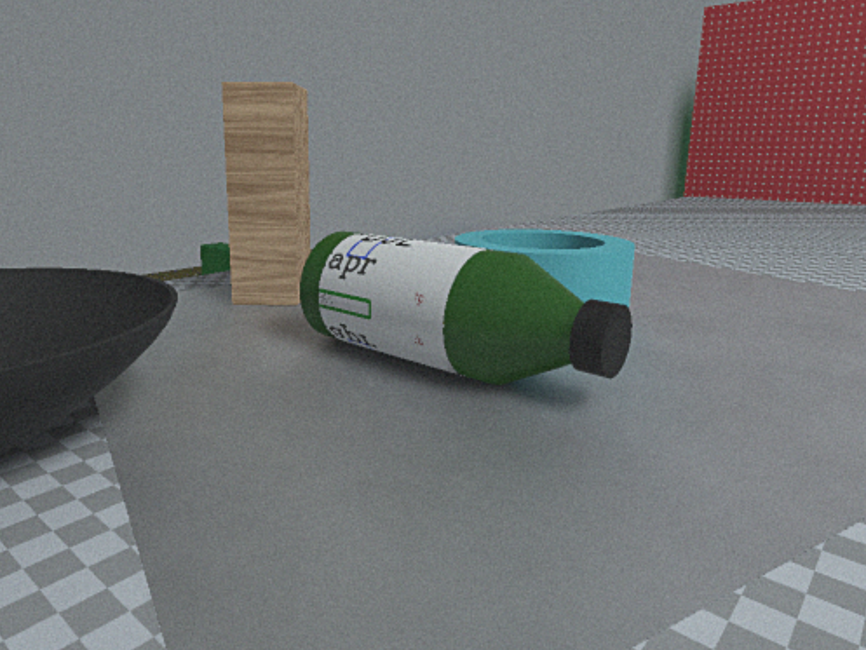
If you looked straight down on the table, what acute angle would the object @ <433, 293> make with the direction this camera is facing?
53 deg
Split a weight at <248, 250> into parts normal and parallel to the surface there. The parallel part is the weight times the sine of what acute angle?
90 deg
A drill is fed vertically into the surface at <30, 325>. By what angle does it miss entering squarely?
40 deg
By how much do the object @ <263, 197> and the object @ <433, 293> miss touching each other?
69 millimetres
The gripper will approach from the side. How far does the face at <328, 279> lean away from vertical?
19 deg
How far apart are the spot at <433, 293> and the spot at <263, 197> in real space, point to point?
178 millimetres
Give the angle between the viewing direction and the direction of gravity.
74 deg
